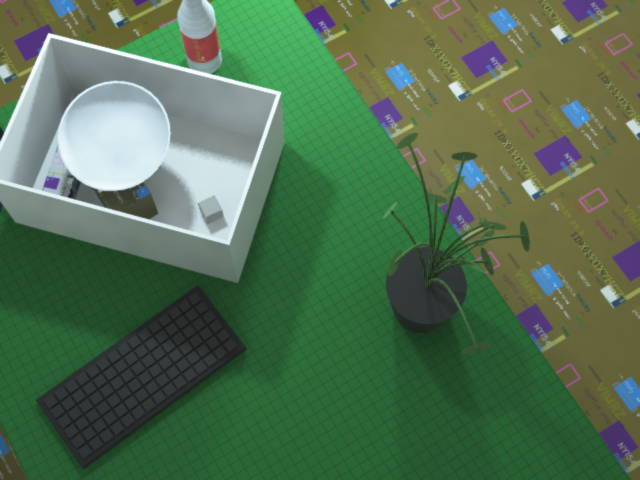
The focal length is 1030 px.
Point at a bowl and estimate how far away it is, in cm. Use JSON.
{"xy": [114, 135], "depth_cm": 163.3}
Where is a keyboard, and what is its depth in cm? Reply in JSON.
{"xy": [140, 376], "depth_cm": 157.6}
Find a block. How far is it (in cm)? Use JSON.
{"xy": [210, 209], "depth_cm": 166.0}
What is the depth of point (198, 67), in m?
1.765
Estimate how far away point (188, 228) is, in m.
1.680
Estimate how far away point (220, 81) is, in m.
1.593
